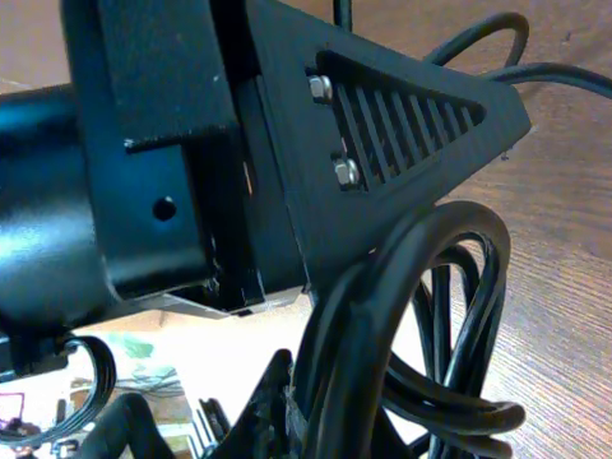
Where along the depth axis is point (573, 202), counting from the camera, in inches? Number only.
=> 7.9
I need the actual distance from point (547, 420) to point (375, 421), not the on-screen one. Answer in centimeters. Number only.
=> 17.9
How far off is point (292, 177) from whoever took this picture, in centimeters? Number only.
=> 8.4
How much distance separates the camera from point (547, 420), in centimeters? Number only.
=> 19.4
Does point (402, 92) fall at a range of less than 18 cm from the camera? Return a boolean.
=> True
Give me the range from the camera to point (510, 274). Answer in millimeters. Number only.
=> 223
